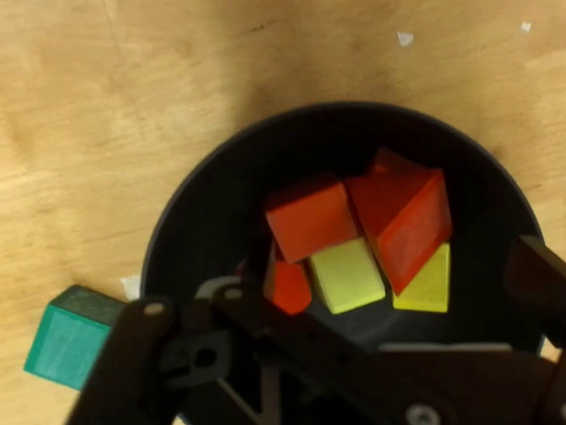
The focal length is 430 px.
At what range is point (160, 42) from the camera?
22.2 centimetres

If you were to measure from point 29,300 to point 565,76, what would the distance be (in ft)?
1.04

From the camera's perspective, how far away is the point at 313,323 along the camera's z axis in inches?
3.71

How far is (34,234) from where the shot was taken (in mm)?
245

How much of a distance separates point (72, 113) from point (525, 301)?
0.23 metres

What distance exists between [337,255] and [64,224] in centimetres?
15.0

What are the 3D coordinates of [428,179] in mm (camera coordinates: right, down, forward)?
(61, -14, 178)

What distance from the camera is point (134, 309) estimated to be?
10.8 cm

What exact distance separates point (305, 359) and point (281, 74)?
172mm

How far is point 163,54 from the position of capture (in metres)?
0.22

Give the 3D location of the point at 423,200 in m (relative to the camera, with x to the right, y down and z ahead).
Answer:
(0.058, -0.005, 0.176)

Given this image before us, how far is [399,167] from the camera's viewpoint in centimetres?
19.2

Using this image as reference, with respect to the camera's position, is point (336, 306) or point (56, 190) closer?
point (336, 306)

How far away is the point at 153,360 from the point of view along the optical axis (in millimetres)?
92

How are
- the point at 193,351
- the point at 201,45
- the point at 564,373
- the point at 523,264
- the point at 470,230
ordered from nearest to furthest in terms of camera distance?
the point at 564,373 → the point at 193,351 → the point at 523,264 → the point at 470,230 → the point at 201,45

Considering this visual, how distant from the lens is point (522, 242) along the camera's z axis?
0.14 m

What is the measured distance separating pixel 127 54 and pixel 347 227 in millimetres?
140

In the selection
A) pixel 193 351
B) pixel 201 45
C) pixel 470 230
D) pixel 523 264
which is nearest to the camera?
pixel 193 351

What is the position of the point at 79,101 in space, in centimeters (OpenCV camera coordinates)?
(-10.3, -5.6, 22.9)

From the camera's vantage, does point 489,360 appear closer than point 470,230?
Yes

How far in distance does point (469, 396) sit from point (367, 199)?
0.12 meters

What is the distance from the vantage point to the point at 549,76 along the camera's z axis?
219 mm

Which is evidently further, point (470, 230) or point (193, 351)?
point (470, 230)
